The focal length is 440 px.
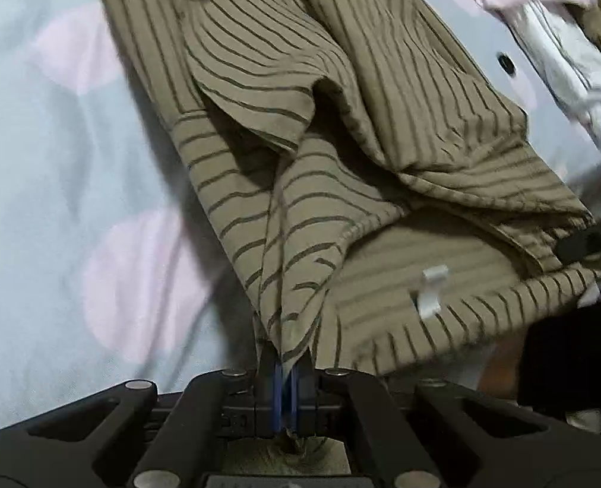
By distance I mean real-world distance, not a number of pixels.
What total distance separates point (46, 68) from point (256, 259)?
16.4 centimetres

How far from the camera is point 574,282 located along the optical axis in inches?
9.60

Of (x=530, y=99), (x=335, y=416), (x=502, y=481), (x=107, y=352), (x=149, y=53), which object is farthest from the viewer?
(x=530, y=99)

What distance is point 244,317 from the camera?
7.93 inches

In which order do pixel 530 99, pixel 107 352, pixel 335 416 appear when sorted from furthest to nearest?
pixel 530 99, pixel 107 352, pixel 335 416

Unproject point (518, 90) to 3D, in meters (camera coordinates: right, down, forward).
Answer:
(0.266, -0.187, 0.469)

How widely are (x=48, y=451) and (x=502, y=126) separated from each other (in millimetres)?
285

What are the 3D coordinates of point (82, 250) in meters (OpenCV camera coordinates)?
(-0.098, 0.003, 0.183)

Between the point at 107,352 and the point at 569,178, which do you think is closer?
the point at 107,352

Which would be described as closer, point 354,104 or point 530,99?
point 354,104

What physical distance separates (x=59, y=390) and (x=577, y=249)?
0.308m

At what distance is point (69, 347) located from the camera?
16.5 cm

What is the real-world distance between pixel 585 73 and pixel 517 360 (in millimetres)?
407

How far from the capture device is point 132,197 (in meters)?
0.200

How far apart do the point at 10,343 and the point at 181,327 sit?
0.249ft

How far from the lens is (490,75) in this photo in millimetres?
443

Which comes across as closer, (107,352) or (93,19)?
(107,352)

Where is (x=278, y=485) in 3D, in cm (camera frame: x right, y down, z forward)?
(-0.3, 3.7, 6.1)

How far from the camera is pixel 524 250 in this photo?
0.255 meters

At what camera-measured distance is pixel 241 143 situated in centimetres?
19.4

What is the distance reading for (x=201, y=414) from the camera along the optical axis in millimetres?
83

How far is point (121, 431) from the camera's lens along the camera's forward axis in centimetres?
7.2

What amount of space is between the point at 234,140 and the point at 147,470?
6.09 inches
